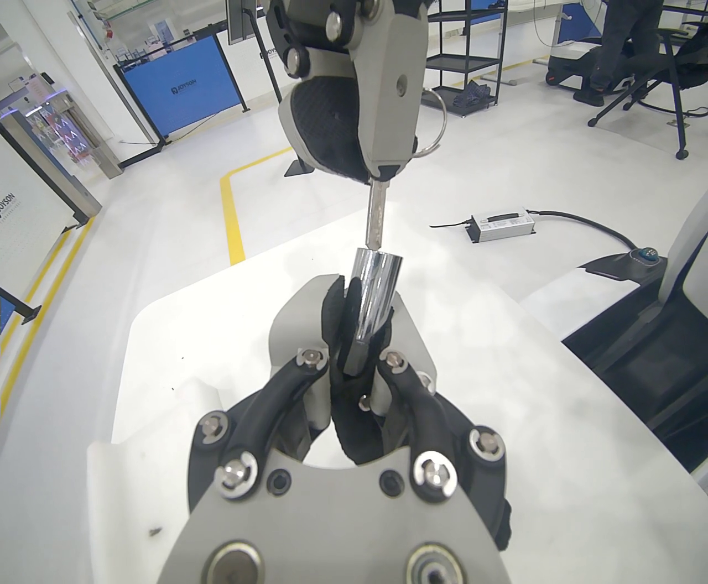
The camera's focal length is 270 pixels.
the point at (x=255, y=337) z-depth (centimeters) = 42.0
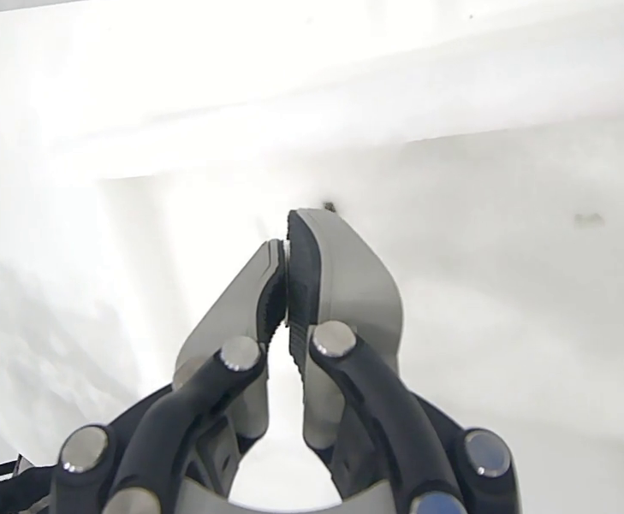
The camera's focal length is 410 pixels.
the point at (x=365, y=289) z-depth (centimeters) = 10.1
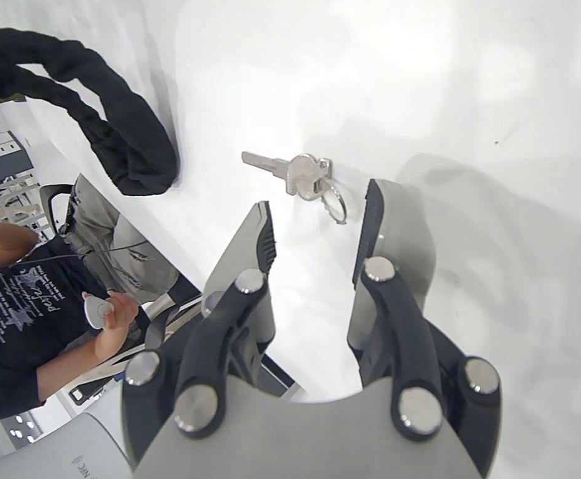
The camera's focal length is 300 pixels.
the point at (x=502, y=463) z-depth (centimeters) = 16.5
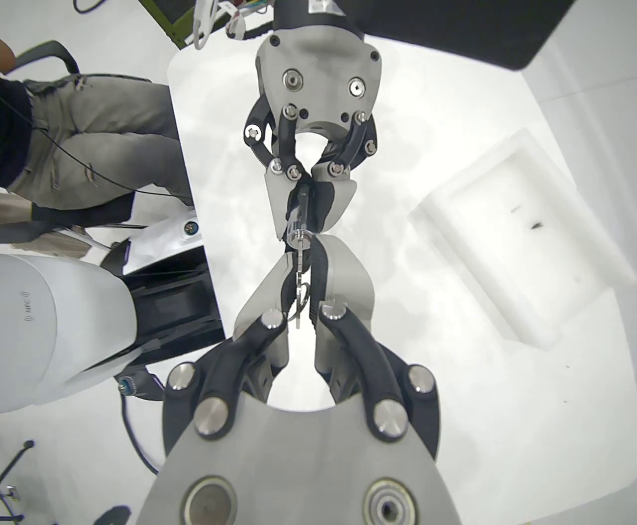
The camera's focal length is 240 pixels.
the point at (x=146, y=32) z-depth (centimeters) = 123.7
